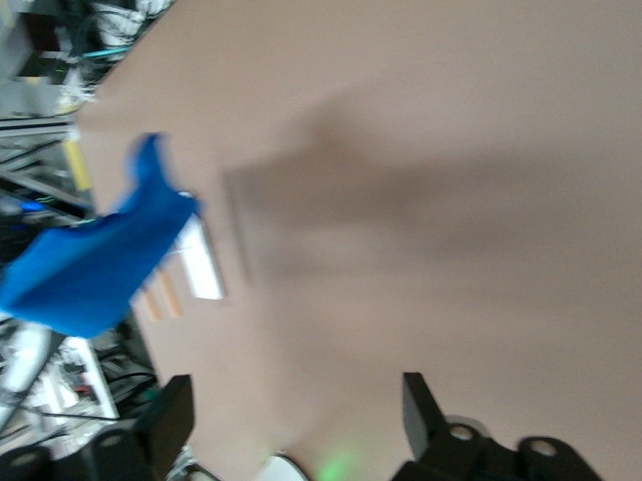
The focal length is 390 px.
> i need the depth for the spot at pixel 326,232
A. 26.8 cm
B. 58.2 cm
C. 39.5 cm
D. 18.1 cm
B.
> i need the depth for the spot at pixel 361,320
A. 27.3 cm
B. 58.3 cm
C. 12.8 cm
B.
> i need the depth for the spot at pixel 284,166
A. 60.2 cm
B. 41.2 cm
A.
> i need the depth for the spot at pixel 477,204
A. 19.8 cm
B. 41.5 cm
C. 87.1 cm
B.
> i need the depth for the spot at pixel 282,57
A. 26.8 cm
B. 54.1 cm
B.
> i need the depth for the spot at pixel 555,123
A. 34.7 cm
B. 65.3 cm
A.
